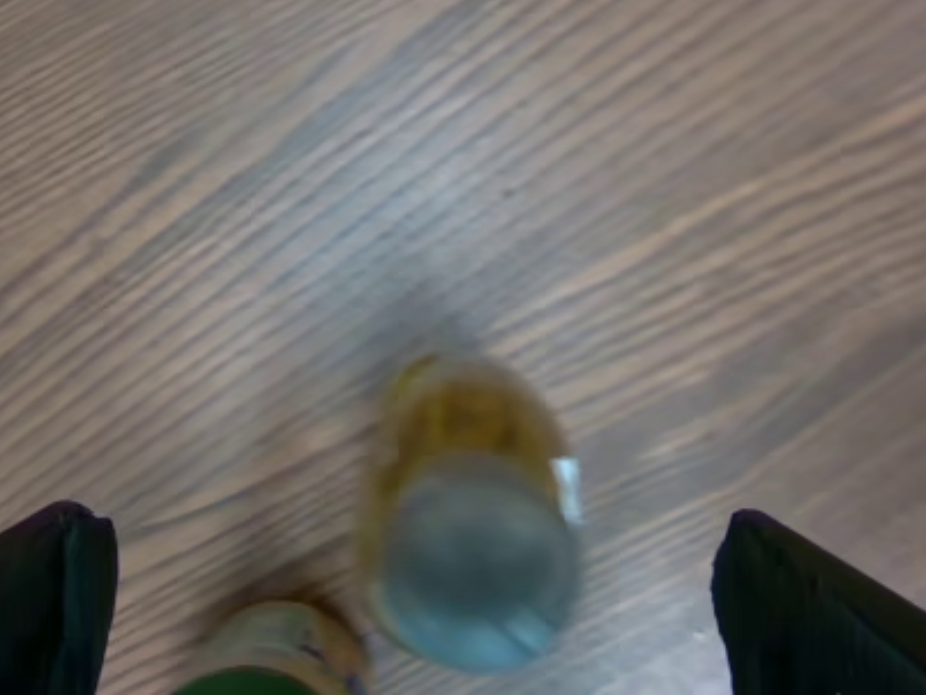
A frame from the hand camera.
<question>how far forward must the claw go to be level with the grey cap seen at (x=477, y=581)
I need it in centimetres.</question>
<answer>about 0.7 cm</answer>
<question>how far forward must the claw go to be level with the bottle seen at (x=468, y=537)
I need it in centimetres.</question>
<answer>about 1.0 cm</answer>
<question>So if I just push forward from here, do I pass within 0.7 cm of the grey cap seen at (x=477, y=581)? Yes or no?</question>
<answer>no</answer>
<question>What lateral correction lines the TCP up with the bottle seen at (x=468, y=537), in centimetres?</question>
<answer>right: 1.1 cm</answer>
